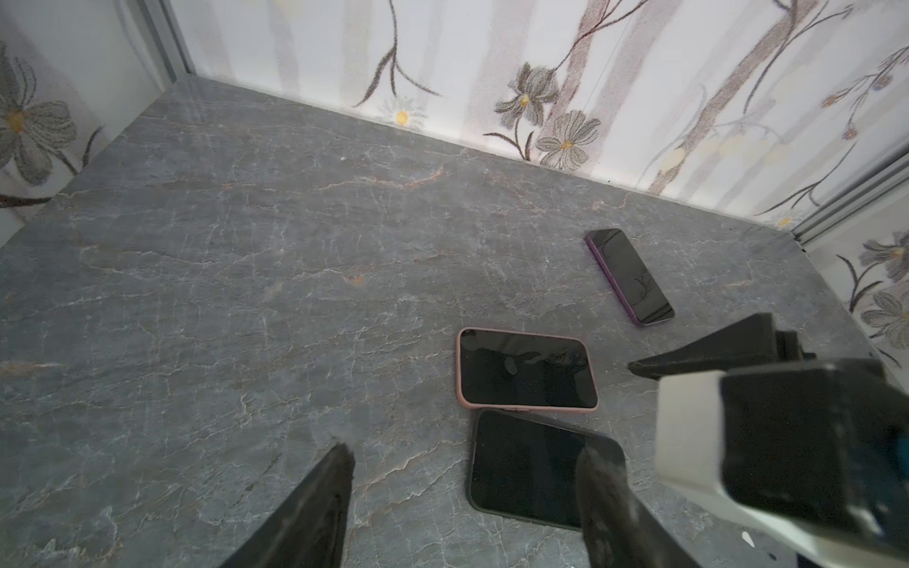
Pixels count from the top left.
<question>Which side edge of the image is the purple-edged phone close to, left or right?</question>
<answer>Right</answer>
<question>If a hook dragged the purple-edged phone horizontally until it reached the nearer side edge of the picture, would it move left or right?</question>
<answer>Right</answer>
